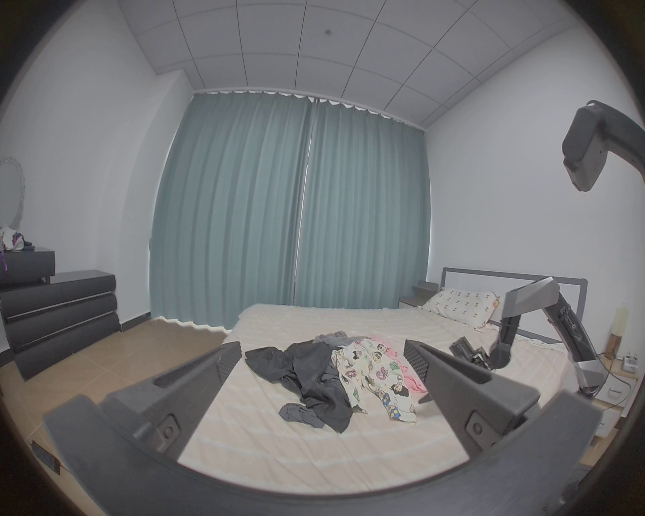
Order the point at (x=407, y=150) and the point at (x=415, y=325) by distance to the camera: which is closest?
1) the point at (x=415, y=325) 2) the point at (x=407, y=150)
1) the point at (x=415, y=325)
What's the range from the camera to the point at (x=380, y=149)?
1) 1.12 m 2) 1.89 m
2) 1.89 m
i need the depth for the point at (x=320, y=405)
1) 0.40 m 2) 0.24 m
1) 0.40 m
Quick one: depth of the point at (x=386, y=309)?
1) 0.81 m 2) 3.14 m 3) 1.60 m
3) 1.60 m
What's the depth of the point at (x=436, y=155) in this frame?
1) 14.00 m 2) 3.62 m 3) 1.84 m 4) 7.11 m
3) 1.84 m
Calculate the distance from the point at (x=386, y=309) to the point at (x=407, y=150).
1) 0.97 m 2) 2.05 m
2) 2.05 m
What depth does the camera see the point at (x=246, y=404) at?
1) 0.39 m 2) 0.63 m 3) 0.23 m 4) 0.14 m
1) 0.39 m
